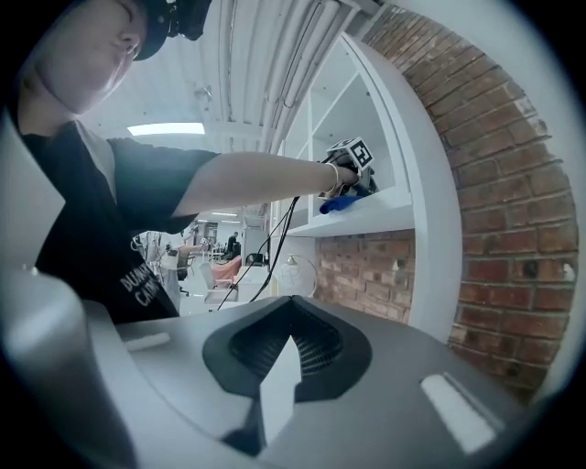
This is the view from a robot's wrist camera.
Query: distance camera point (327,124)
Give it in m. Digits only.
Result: 0.366
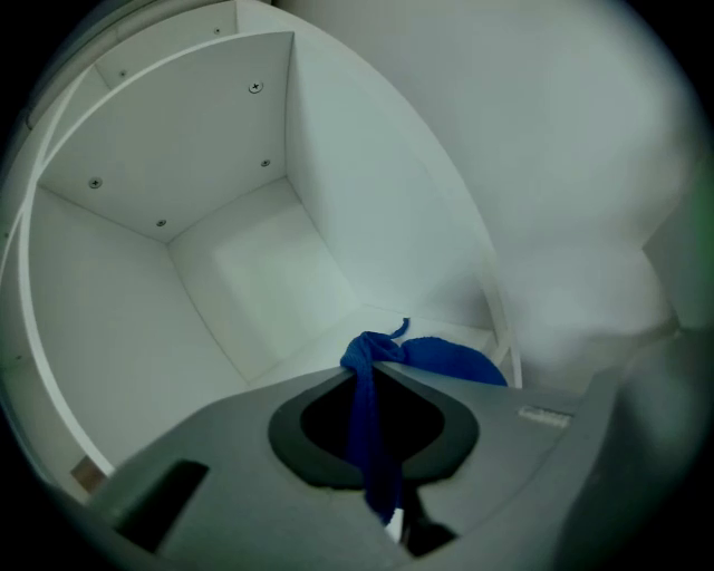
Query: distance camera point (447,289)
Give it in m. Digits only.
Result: 0.129
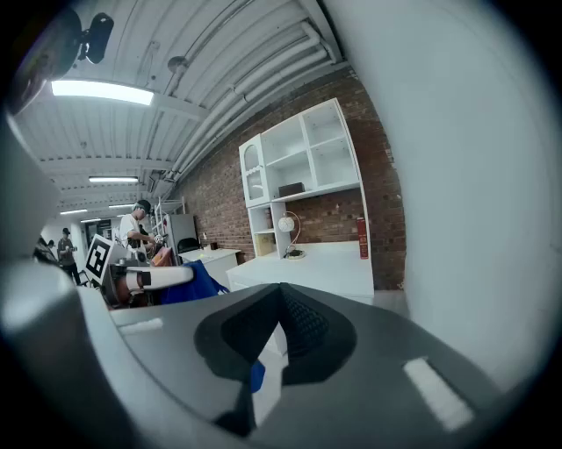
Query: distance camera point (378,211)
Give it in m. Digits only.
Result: 0.941
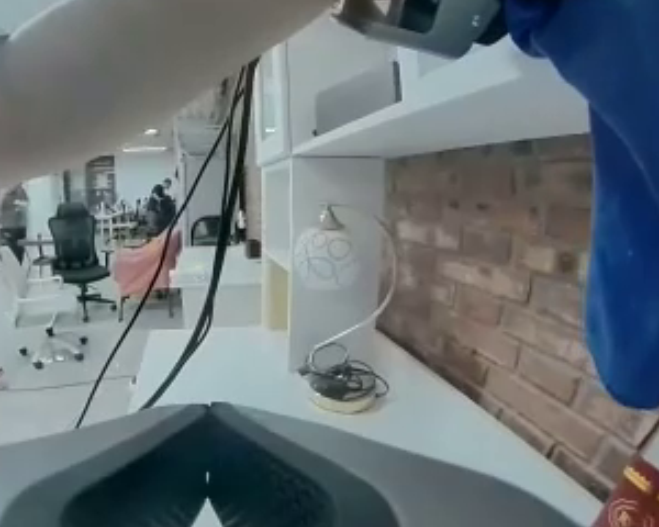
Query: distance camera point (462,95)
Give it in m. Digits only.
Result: 0.274
